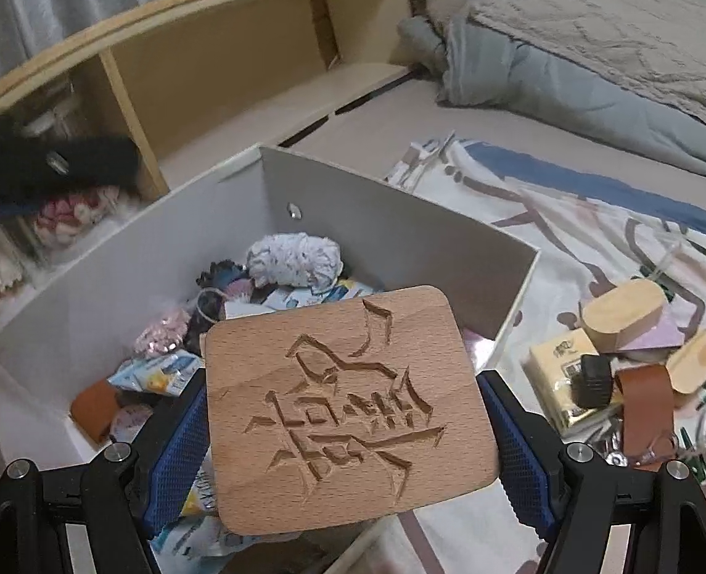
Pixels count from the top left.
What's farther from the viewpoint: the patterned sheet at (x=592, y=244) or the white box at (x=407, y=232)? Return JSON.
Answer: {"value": "patterned sheet"}
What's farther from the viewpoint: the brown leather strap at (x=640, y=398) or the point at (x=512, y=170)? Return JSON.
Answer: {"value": "point at (x=512, y=170)"}
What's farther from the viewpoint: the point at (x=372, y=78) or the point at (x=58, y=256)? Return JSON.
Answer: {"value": "point at (x=372, y=78)"}
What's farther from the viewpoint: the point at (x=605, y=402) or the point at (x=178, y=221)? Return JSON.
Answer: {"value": "point at (x=178, y=221)"}
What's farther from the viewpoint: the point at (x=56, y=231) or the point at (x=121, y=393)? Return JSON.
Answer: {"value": "point at (x=56, y=231)"}
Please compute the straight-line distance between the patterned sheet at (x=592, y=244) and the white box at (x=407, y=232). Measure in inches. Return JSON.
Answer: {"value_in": 8.6}
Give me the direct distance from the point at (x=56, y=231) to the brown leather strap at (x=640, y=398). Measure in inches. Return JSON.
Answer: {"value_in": 27.3}
